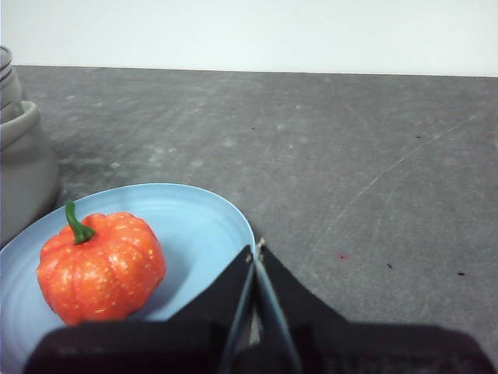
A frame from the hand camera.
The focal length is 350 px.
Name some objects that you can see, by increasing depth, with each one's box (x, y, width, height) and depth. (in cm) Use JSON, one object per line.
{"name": "orange pumpkin", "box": [37, 202, 130, 123], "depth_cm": 21.6}
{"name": "gray ceramic pot", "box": [0, 48, 59, 198], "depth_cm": 29.2}
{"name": "light blue plate", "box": [0, 184, 255, 190], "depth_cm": 31.7}

